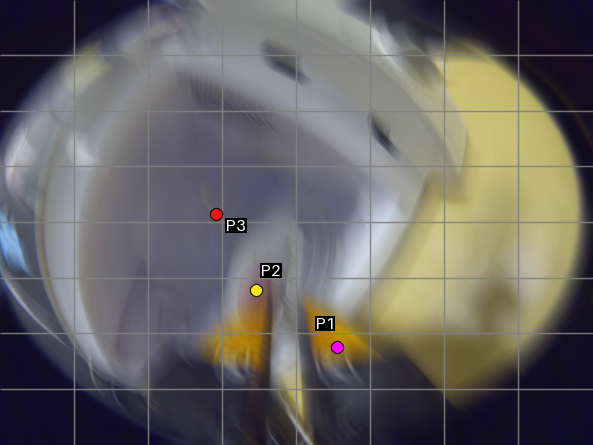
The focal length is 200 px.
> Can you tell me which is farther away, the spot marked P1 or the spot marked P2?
spot marked P2
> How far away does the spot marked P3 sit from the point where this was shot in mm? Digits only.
360
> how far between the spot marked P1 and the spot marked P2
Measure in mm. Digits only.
136
